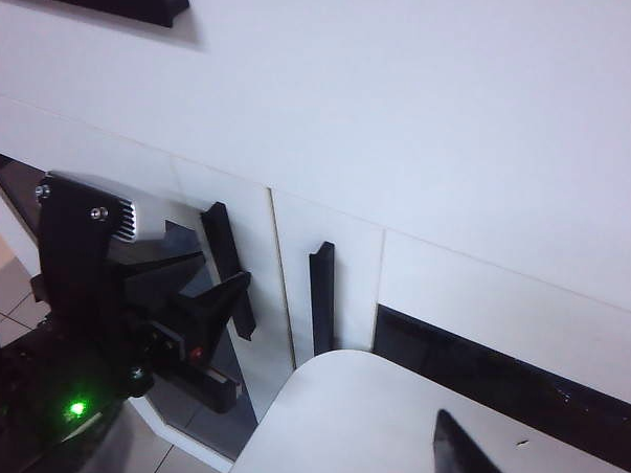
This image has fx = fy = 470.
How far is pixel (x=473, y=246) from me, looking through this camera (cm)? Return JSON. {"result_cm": 22.4}
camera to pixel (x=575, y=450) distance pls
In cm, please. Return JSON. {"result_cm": 27.7}
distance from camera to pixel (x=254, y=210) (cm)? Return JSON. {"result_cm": 29.1}
